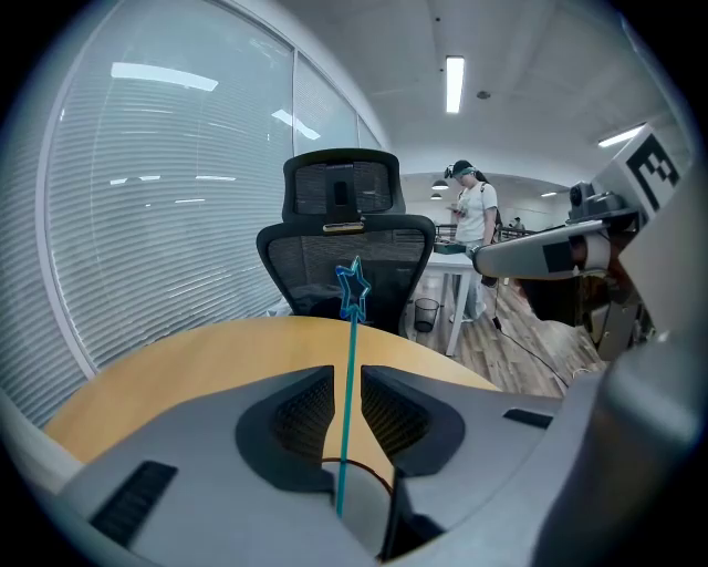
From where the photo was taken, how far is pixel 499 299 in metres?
1.97

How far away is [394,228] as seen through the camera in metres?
0.41

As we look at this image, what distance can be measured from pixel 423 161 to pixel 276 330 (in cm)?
451.2

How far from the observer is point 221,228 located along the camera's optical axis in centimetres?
55.4

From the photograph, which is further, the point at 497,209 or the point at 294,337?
the point at 497,209

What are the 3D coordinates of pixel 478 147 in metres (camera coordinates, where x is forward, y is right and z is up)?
(2.620, 2.881, 3.082)

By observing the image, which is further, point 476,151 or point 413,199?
point 413,199

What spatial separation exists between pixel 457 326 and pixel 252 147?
5.458 feet

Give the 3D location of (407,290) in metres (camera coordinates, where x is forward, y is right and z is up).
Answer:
(0.545, 0.188, -0.025)

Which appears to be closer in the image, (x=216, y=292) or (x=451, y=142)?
(x=216, y=292)

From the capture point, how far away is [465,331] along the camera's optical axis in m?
1.46

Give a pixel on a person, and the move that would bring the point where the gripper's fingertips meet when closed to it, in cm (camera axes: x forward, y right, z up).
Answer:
[475, 222], offset (114.6, 110.2, 60.4)

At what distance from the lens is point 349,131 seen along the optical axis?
1.42 metres

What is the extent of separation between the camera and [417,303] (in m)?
1.63

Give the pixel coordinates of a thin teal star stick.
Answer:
[350,375]

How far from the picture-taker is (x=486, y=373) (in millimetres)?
976

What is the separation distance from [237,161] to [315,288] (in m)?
0.67

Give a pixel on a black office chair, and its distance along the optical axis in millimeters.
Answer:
[343, 250], 461 millimeters

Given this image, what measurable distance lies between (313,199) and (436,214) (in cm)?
585.7

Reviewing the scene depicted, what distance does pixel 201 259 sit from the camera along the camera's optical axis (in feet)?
1.63
